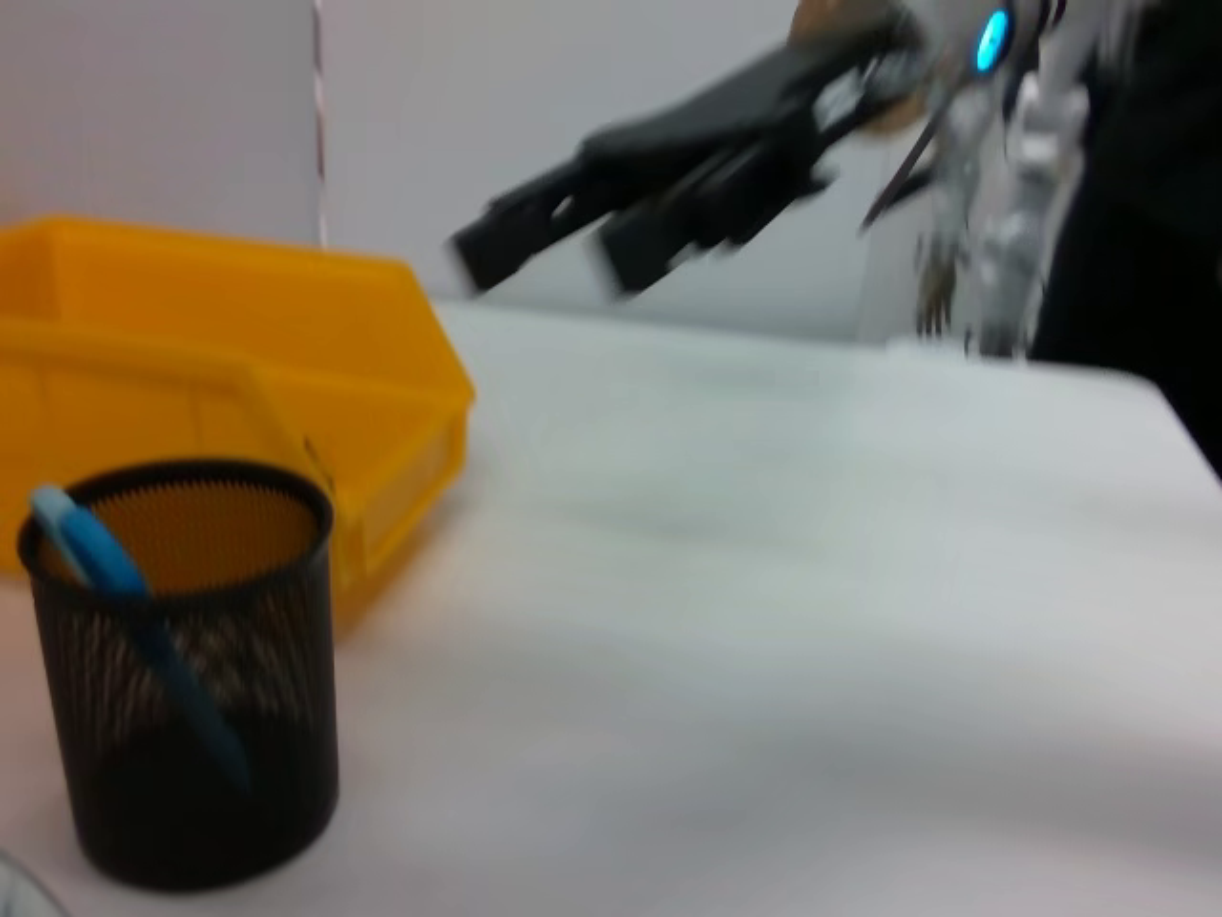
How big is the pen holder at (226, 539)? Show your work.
Physical span ≈ 12.5 cm
Edge pixels: (161, 464), (245, 876)
Span in the image = √((245 - 161)² + (876 - 464)²) = 420 px
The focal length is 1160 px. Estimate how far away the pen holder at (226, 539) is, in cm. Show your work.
Depth = focal length · physical span / span in the image = 1160 · 12.5 / 420 = 34.5 cm
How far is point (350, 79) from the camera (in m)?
0.83
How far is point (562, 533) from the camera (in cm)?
54.7
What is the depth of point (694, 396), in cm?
72.1
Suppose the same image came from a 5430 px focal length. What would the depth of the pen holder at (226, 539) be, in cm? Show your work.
Depth = focal length · physical span / span in the image = 5430 · 12.5 / 420 = 161.6 cm
